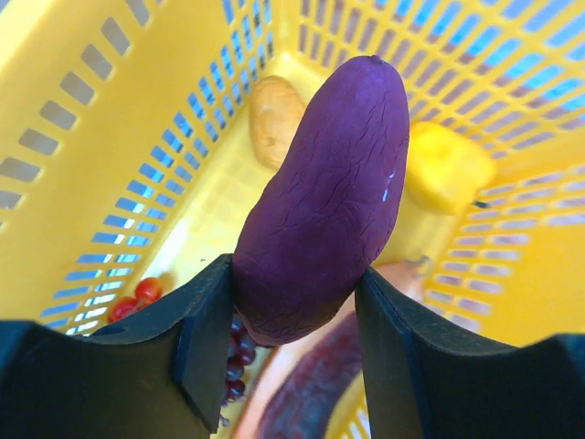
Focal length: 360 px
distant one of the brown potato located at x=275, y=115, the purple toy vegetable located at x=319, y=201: brown potato
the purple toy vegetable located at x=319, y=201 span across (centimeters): 4.6
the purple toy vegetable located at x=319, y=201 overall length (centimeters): 11.1
